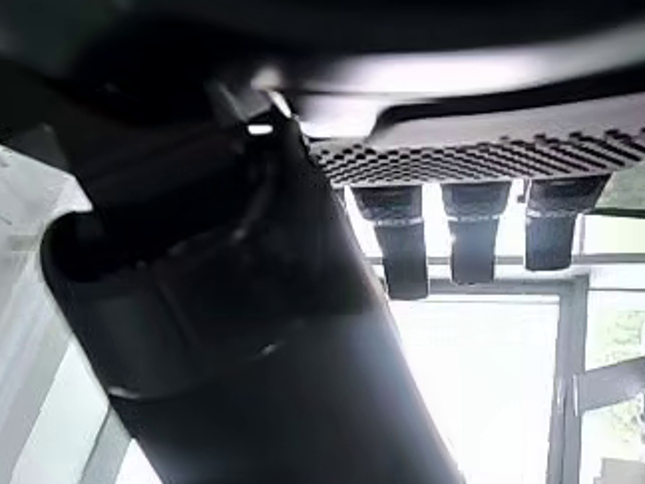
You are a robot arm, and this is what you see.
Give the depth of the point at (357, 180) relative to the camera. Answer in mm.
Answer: 100 millimeters
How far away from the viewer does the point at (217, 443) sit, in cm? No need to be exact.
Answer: 7 centimeters
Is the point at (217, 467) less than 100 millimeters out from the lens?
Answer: yep
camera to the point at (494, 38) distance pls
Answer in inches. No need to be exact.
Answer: 2 inches
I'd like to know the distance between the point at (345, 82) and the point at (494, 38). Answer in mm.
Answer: 14 millimeters
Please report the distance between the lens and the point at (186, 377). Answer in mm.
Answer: 68 millimeters
